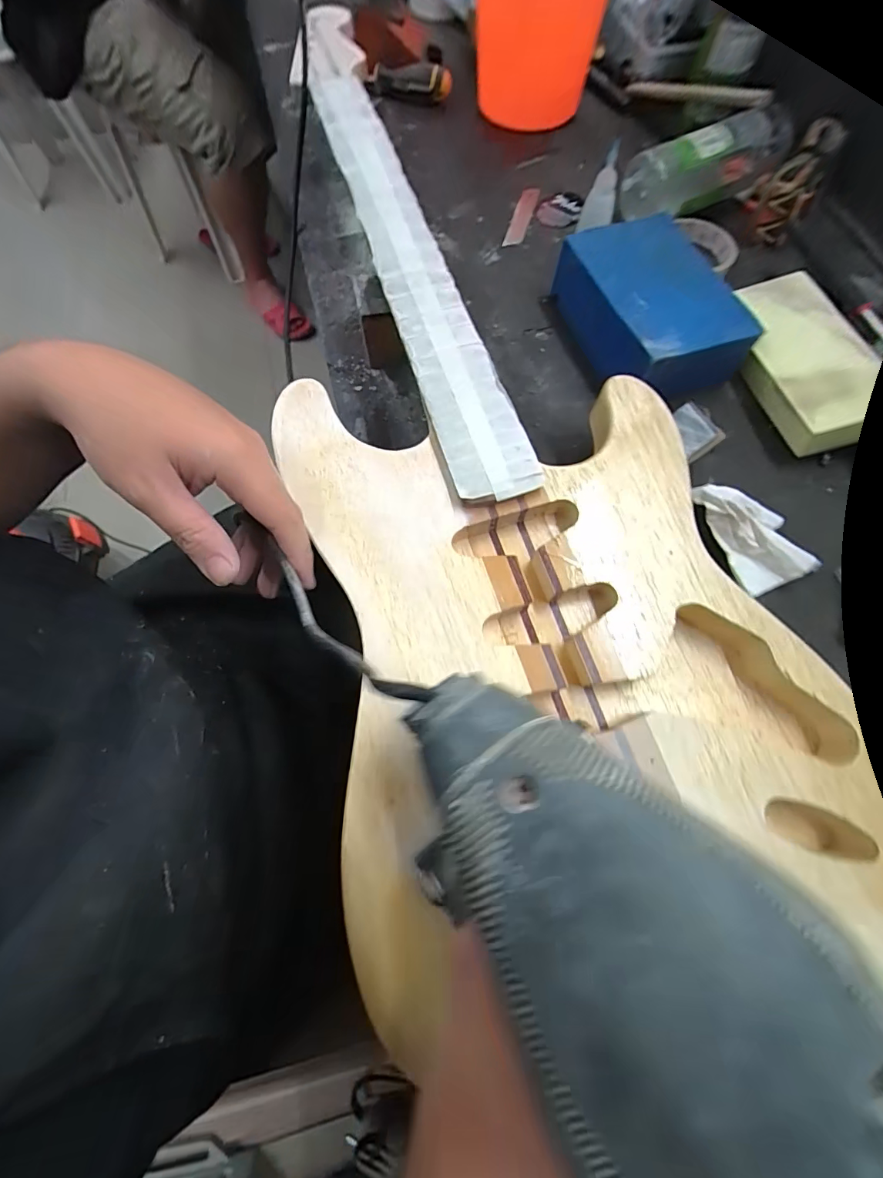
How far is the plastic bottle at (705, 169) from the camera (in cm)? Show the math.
Edges: (618, 201), (793, 132)
Real size: about 19.1 cm
Apparent size = sqrt((793 - 618)^2 + (201 - 132)^2) = 188 px
Focal length: about 440 px
Depth = focal length * real size / apparent size = 440 * 19.1 / 188 = 44.7 cm
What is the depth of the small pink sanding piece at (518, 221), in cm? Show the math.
Edges: (533, 188), (510, 246)
Real size: about 6.8 cm
Apparent size = sqrt((533 - 510)^2 + (246 - 188)^2) = 62 px
Depth = focal length * real size / apparent size = 440 * 6.8 / 62 = 48.3 cm
